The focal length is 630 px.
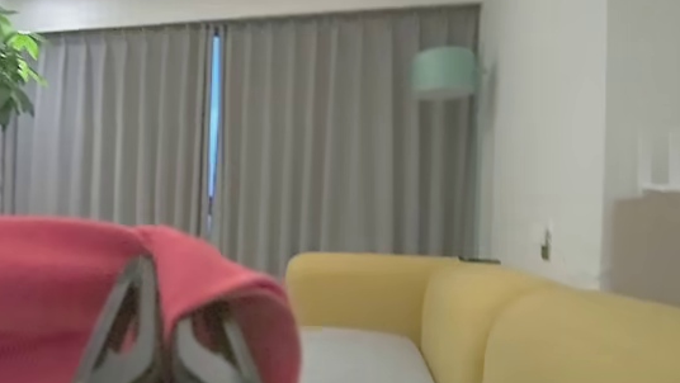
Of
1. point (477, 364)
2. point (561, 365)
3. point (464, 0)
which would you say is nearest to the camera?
point (561, 365)

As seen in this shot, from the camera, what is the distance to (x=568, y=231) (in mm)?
2097

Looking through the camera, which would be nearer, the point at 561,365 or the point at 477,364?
the point at 561,365

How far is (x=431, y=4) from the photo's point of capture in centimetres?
376.6

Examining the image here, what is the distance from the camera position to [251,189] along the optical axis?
376.3cm

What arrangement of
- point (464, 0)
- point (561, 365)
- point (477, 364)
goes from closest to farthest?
point (561, 365)
point (477, 364)
point (464, 0)

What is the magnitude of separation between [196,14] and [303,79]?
77.5cm

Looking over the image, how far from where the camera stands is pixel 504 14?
317.2 cm

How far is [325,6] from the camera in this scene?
378.5 centimetres

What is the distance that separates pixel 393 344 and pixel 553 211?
70.4cm

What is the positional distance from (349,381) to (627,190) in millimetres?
854

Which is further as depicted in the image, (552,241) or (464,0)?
(464,0)

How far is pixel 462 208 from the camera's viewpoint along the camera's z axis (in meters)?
3.732

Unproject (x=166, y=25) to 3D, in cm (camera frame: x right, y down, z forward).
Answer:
(-106.7, -105.0, 386.0)

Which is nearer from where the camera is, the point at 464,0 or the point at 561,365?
the point at 561,365

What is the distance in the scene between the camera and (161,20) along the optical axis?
3809mm

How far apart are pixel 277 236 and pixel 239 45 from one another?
119.2cm

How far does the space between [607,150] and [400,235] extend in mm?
1948

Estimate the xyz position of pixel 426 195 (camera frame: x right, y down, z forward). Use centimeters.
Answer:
(45.5, 2.9, 373.7)

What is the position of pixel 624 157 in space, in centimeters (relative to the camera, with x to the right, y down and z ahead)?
(69.0, -8.0, 182.2)

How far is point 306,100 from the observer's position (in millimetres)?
3804

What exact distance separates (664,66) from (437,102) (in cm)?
197.8

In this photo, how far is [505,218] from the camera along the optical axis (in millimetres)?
2962
